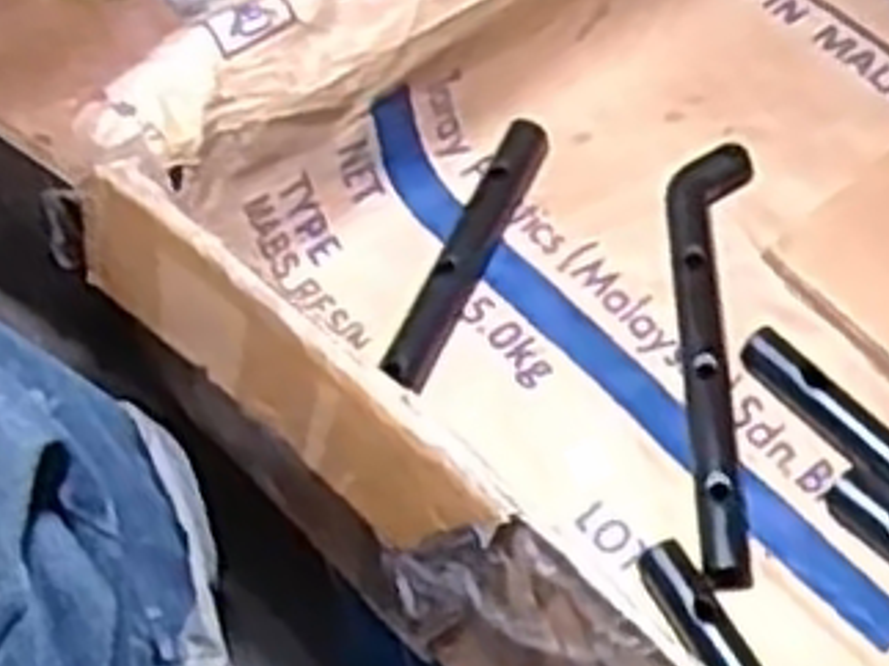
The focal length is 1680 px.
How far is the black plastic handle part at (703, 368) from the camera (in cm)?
83.3
